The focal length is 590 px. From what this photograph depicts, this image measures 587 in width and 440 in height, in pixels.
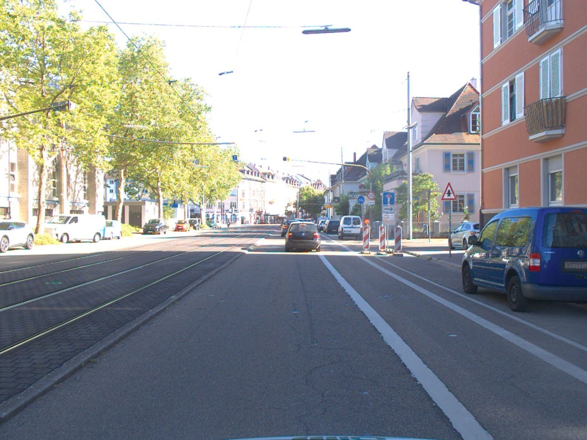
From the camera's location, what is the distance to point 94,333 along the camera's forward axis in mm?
7600

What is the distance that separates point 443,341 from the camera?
7484mm

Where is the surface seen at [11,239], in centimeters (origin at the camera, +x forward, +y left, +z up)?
(3019, 1418, -97)

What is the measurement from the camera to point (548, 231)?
9935 mm

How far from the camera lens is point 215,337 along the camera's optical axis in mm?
7804

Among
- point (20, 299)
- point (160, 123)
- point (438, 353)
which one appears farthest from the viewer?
point (160, 123)

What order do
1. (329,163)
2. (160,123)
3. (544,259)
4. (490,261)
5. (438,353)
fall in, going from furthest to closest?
(160,123), (329,163), (490,261), (544,259), (438,353)

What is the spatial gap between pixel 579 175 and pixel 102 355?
15105 millimetres

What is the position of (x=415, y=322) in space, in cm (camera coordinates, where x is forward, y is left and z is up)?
(889, -183, -147)

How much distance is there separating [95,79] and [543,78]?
2322cm

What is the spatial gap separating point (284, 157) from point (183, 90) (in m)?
14.6

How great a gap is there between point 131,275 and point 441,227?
34.7 metres

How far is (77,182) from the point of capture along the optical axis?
56290 millimetres

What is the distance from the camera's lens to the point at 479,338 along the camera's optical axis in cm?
776

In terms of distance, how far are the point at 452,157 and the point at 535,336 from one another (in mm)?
39874

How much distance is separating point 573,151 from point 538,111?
181 cm

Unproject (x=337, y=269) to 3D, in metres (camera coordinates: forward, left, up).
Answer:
(18.76, -1.39, -1.49)

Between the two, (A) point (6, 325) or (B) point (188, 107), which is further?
(B) point (188, 107)

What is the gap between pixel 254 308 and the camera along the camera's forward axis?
10244mm

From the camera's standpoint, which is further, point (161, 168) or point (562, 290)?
point (161, 168)

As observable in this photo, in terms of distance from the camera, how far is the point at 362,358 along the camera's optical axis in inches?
260

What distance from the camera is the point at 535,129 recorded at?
19003mm

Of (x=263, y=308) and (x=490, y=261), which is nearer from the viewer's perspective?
(x=263, y=308)
